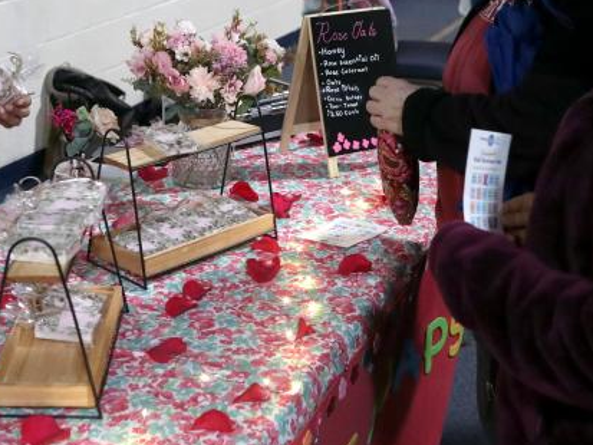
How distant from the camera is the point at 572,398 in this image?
106 cm

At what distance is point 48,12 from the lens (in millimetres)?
3949

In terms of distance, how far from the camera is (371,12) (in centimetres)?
204

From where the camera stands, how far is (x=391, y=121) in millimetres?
1746

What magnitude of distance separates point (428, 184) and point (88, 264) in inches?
31.1

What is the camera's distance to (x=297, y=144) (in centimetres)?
228

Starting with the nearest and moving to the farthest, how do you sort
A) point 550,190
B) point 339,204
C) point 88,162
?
point 550,190 → point 88,162 → point 339,204

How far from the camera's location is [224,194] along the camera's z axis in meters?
1.88

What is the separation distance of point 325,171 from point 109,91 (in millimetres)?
1861

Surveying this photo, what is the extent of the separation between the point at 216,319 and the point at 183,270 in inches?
6.4

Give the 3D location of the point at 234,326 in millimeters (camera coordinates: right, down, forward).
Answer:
(-90, 149, 1489)

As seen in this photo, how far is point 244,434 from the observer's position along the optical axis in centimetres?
125

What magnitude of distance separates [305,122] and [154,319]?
818mm

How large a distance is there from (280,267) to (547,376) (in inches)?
26.4

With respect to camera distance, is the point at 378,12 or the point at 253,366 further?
the point at 378,12

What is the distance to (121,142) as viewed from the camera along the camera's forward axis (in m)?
1.69

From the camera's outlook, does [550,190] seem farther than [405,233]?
No

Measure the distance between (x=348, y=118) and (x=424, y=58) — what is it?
198 cm

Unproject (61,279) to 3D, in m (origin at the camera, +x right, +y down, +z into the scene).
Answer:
(-0.29, 0.07, 1.25)

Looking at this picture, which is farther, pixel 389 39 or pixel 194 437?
pixel 389 39

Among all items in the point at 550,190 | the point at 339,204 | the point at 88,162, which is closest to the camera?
the point at 550,190

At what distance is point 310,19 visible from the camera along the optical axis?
6.62 ft

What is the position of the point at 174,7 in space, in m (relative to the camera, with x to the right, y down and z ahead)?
(-0.59, -1.04, 4.88)
